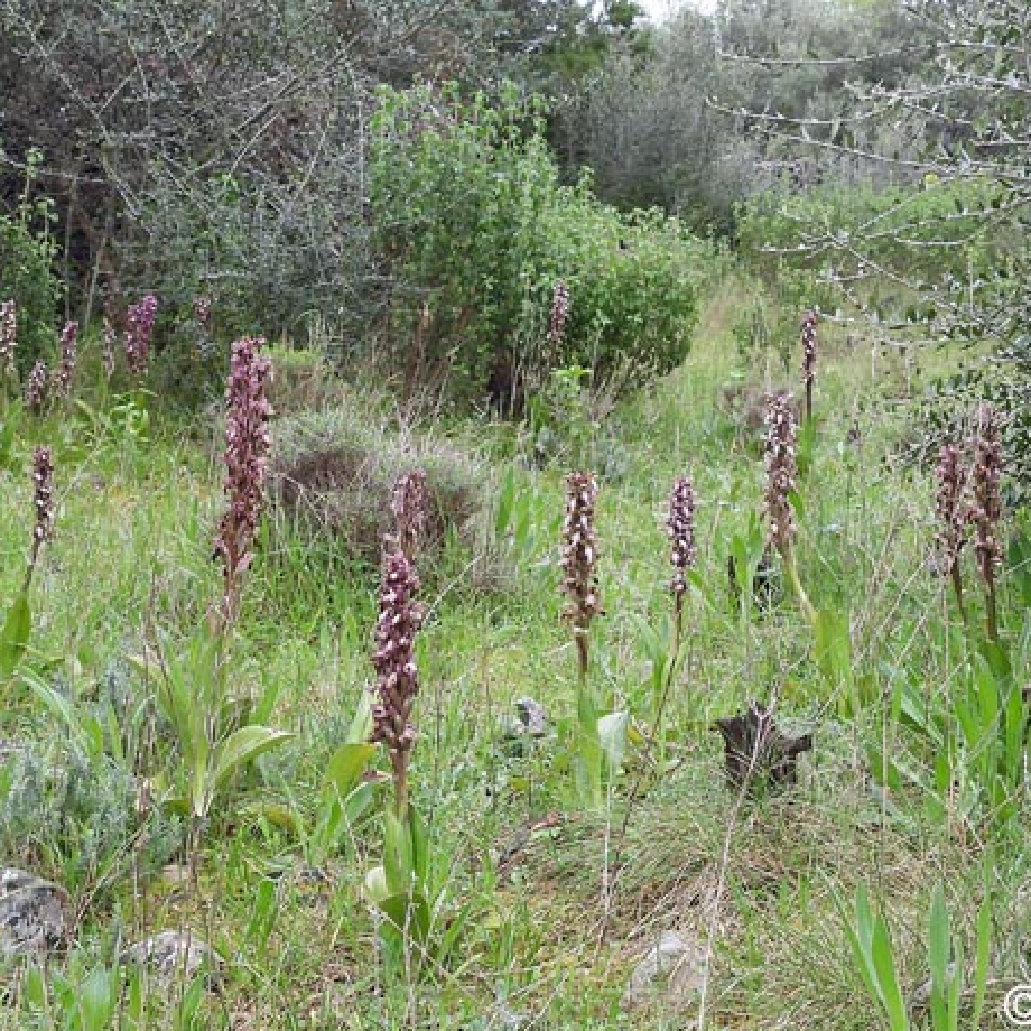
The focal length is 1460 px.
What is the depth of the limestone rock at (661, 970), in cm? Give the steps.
Endpoints: (632, 972), (708, 972)
Real size ~ 11.5 cm
Size in pixels = 708 - 632 = 76 px
Depth = focal length * real size / size in pixels = 1460 * 11.5 / 76 = 220.9 cm
